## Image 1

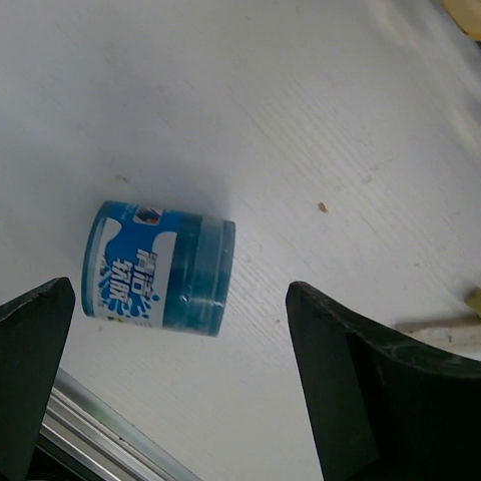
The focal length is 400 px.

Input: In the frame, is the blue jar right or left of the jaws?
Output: left
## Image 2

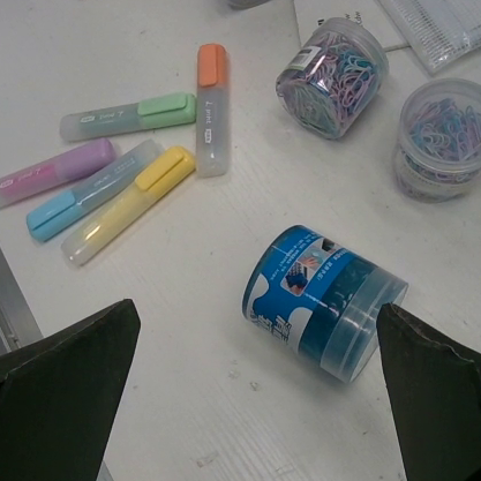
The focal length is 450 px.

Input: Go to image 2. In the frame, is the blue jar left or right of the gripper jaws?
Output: right
